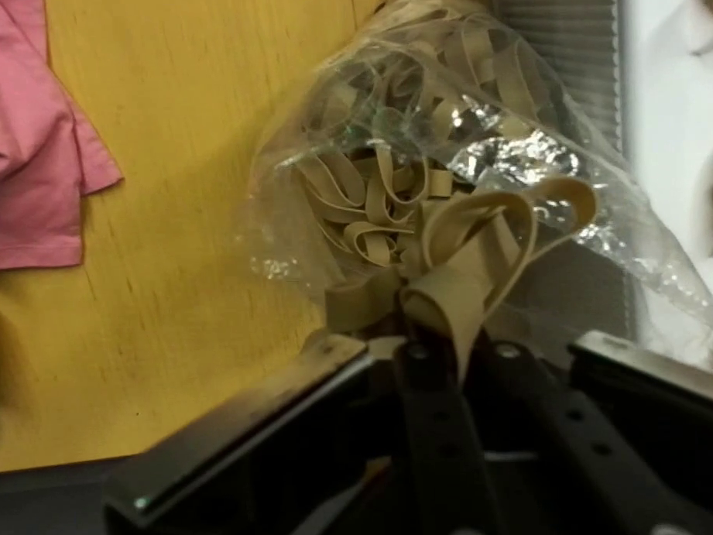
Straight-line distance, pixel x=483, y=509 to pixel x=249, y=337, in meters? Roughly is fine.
0.40
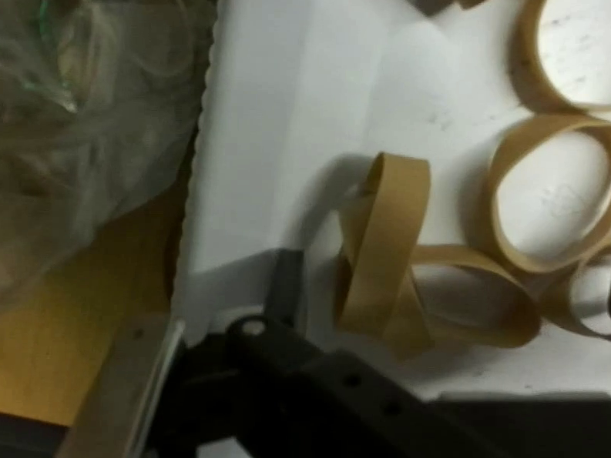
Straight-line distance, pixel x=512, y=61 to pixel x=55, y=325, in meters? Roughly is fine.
0.31
